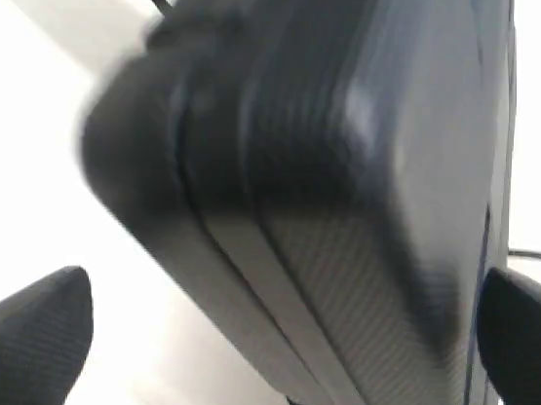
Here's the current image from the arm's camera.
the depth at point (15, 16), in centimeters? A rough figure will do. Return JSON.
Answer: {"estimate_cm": 31}
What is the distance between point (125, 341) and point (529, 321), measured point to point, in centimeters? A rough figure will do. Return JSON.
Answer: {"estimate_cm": 19}
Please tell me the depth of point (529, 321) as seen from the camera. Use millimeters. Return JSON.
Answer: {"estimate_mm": 91}
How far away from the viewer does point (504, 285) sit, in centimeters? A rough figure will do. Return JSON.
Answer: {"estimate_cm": 10}
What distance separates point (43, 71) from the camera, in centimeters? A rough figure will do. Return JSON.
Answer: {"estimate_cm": 30}
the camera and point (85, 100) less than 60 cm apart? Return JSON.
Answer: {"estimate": true}
